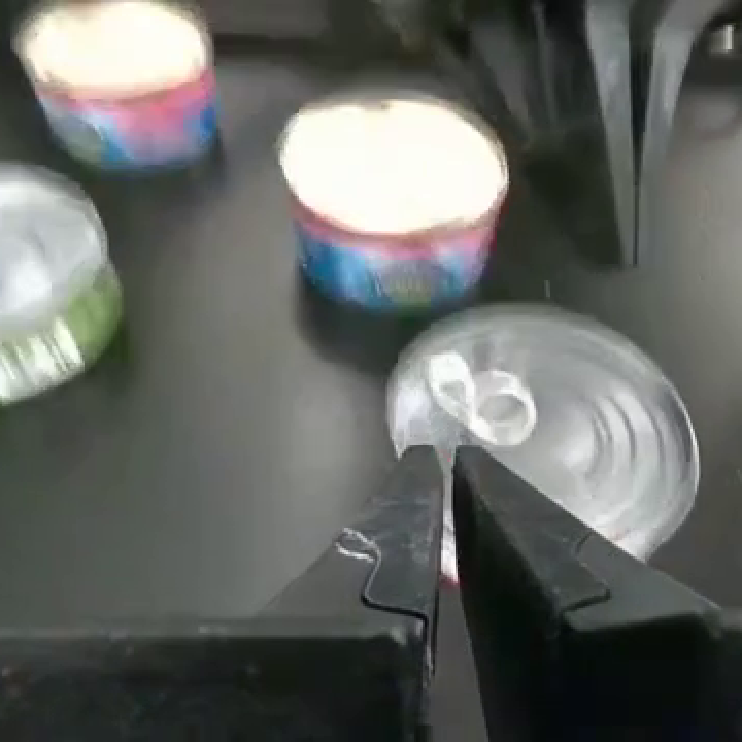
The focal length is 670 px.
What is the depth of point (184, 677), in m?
0.04
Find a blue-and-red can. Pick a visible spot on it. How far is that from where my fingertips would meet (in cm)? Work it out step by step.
Where the fingertips would meet: pixel (457, 481), depth ≈ 10.9 cm
Blue-and-red can: pixel (116, 52), depth ≈ 31.7 cm
Ahead = object depth - fingertip depth = 31.7 - 10.9 = 20.8 cm
Right of the fingertips ≈ -14.2 cm
Down from the fingertips ≈ -16.9 cm
Total distance = sqrt(ahead^2 + right^2 + down^2) = sqrt(20.8^2 + (-14.2)^2 + (-16.9)^2) = 30.3 cm
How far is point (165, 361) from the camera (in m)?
0.25
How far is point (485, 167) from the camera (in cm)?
25.6
